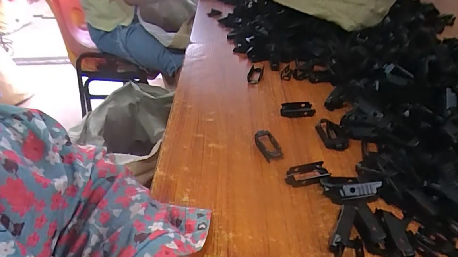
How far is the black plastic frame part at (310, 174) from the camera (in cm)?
35.3
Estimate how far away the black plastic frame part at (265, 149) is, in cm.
39.3
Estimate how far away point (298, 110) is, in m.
0.445
